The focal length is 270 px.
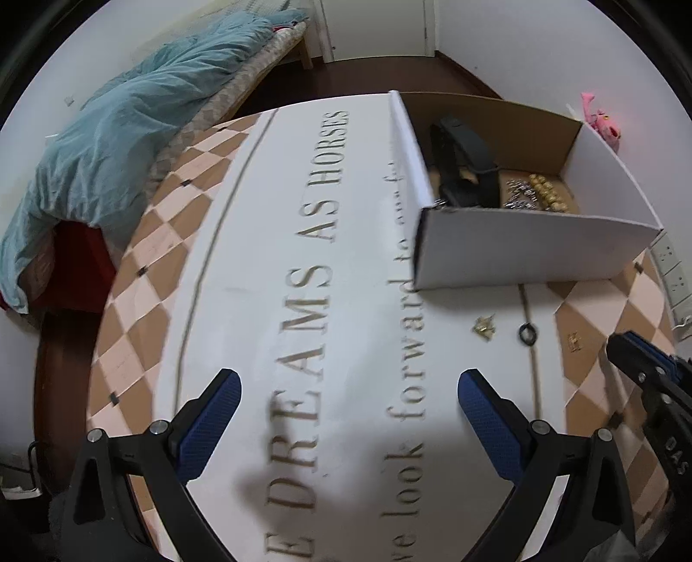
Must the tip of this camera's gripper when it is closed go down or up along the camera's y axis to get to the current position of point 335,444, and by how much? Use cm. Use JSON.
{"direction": "down", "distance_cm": 4.4}

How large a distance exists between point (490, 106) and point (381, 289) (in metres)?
0.161

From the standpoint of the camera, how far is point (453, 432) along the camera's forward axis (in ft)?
0.382

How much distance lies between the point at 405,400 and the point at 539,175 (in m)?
0.217

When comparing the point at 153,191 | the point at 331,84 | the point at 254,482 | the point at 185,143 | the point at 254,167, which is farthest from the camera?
the point at 331,84

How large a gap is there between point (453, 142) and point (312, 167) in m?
0.127

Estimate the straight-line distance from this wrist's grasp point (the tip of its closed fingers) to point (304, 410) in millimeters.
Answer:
37

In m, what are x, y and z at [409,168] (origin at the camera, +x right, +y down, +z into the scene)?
(0.027, -0.056, 0.106)

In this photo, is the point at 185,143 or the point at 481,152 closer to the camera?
the point at 481,152

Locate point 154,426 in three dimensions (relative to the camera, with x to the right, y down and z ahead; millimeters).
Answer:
(-63, 43, 61)

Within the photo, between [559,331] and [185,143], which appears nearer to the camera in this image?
[559,331]

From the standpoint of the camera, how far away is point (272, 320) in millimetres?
157

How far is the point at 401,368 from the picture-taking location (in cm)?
13.5

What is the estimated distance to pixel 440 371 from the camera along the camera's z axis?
0.132 metres

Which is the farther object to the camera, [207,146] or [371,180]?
[207,146]

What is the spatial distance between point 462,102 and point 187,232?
9.90 inches

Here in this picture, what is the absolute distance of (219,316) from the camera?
0.164 meters

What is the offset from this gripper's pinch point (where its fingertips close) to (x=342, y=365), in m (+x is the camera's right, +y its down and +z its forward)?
(-0.003, 0.004, 0.010)

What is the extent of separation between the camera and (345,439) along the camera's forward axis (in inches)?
4.84

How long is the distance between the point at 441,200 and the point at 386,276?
73 mm

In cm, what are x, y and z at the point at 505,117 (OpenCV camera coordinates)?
(12.1, -13.5, 14.3)

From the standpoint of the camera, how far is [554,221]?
8.7 centimetres

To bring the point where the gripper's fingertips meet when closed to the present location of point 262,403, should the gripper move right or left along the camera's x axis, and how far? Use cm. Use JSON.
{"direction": "left", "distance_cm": 4.8}

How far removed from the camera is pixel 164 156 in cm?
31.8

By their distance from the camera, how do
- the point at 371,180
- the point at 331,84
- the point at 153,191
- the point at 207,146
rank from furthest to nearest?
the point at 331,84, the point at 153,191, the point at 207,146, the point at 371,180

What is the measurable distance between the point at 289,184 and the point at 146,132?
278mm

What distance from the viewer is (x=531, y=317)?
13.5 cm
